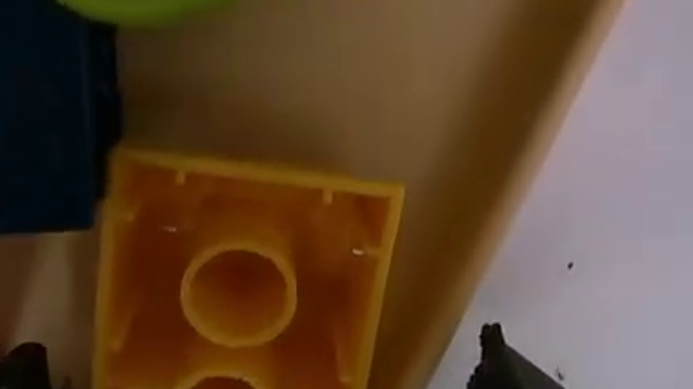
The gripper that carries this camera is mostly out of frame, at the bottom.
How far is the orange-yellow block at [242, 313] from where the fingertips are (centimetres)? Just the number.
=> 2.1
